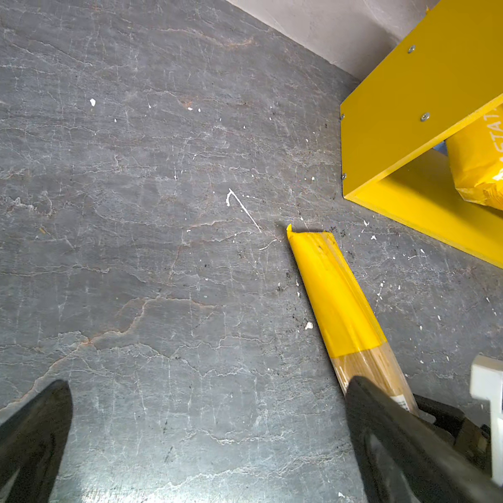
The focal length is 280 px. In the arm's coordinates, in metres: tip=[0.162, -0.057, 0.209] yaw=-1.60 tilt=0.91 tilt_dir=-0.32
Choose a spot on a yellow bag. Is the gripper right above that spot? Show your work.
Yellow bag: at (488, 158)
Where the gripper would land: (134, 378)
Error right in the image ≈ 0.322 m
Error up in the image ≈ 0.192 m
Image right, in the arm's axes = (cos(yaw), sin(yaw)) = (cos(-1.60), sin(-1.60)) = (-0.029, -1.000)
Image up, in the arm's axes = (-sin(yaw), cos(yaw)) = (1.000, -0.029)
Move = error right × image right + error up × image up = 0.322 × (-0.029, -1.000) + 0.192 × (1.000, -0.029) = (0.183, -0.328) m
Goal = tip + move = (0.162, -0.057) + (0.183, -0.328) = (0.345, -0.385) m
Length of the move = √(0.183² + (-0.328)²) = 0.376 m
Lined up (within 0.02 m)? 0.376 ≥ 0.02, so no
